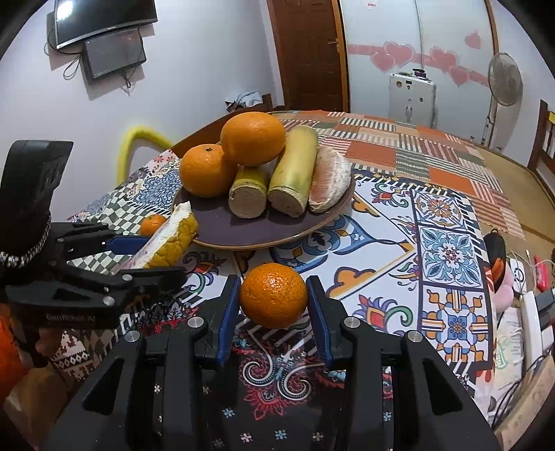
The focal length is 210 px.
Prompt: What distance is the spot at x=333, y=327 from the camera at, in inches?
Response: 2.9 in.

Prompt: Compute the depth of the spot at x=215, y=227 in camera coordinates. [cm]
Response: 19.3 cm.

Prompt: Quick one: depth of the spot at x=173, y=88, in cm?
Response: 116.5 cm.

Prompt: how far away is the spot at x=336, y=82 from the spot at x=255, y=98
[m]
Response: 1.061 m.

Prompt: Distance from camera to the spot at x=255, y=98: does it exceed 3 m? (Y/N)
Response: N.

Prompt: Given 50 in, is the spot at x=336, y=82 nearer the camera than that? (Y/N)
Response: N.

